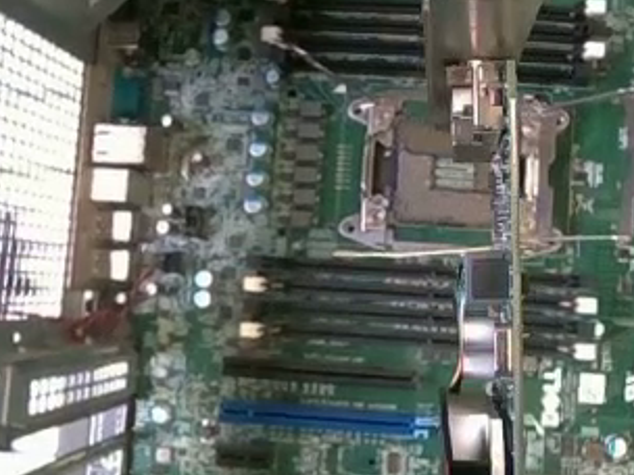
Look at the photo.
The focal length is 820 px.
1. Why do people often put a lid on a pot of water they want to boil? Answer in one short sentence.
The lid traps heat so the water boils faster.
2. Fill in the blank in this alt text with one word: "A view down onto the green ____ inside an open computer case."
Motherboard
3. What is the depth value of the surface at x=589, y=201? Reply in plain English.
36.0 cm.
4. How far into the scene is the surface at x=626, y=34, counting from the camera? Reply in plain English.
Estimated at 36.4 cm.
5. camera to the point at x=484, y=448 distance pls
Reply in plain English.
12.9 cm.
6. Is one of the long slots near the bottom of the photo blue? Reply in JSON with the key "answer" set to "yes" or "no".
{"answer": "yes"}
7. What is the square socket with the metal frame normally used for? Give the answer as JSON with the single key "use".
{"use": "holding the computer's processor"}
